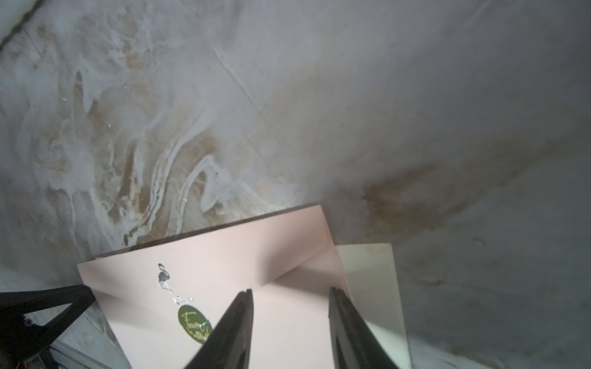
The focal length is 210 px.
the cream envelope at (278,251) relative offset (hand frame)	7 mm left, 16 mm up, 13 mm forward
